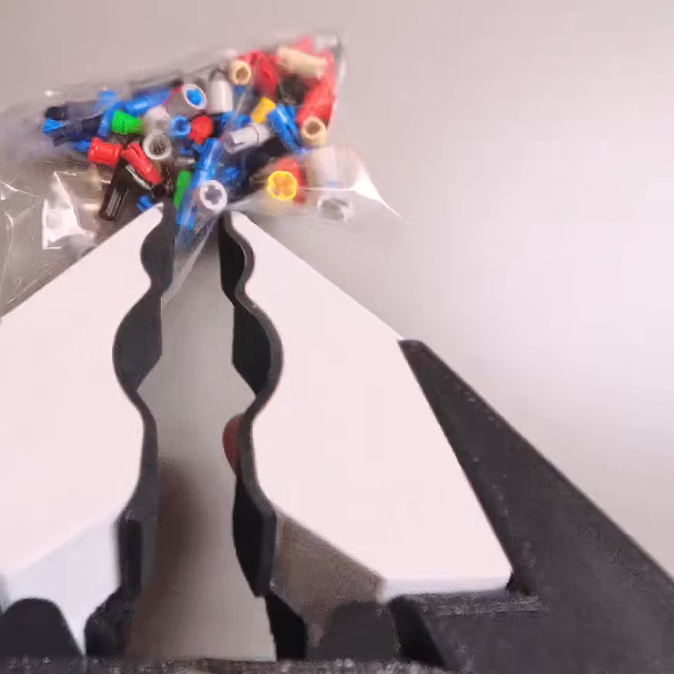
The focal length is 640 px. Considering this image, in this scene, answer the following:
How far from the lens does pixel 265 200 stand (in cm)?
15.1

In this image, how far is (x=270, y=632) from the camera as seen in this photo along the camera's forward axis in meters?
0.170

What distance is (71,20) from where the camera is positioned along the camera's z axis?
18.1 cm

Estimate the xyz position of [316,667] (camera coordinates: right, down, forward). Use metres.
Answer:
(-0.003, 0.027, 0.056)

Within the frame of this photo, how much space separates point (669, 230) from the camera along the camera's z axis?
19.1cm

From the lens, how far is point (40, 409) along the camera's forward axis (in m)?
0.077

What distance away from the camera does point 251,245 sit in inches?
4.57

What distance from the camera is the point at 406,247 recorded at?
0.184 m

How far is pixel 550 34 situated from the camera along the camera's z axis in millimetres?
194

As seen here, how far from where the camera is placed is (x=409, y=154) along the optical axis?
0.613 ft
